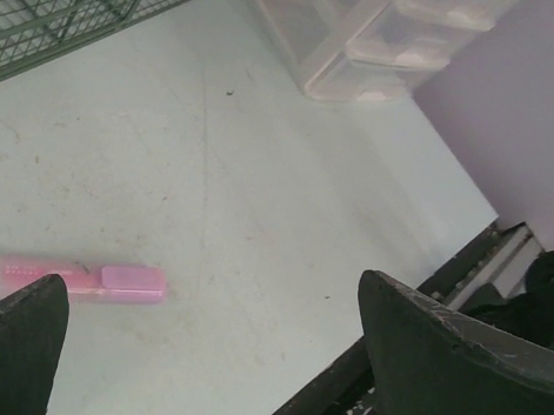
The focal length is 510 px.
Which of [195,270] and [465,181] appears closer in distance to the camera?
[195,270]

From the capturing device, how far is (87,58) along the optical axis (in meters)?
0.391

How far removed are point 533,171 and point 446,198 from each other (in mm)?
170

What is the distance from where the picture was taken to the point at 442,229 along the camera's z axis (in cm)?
61.3

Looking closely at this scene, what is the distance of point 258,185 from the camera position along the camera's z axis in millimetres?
444

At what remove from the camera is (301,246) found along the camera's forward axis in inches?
17.27

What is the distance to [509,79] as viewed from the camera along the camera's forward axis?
734mm

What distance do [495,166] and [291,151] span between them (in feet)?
1.329

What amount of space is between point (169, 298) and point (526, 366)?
270mm

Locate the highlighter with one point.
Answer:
(87, 280)

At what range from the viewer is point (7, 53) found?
340mm

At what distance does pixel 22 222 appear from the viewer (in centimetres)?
28.7

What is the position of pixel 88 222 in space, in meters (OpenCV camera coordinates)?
(-0.123, 0.010, 0.316)

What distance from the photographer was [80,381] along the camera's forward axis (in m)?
0.262

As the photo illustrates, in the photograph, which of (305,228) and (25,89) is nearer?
(25,89)

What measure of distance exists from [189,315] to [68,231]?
0.096 metres

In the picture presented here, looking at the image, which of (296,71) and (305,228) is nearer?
(305,228)

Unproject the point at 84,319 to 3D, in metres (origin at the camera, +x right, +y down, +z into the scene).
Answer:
(-0.113, 0.065, 0.281)
